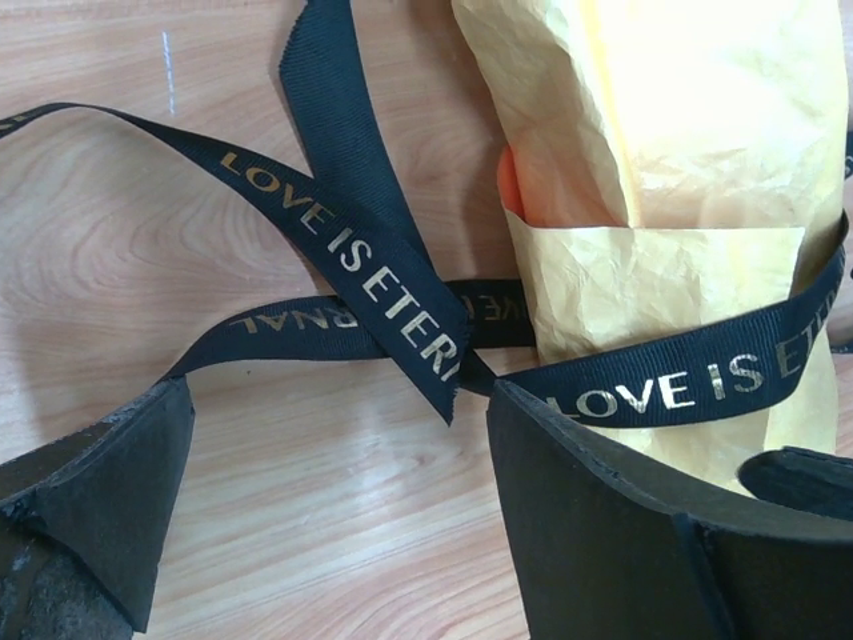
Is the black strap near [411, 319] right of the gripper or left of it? Right
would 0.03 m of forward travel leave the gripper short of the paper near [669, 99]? Yes
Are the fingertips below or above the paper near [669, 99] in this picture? Below
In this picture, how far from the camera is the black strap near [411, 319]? 0.170 m
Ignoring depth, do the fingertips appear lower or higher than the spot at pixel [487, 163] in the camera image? Lower
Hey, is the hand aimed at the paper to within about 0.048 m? No
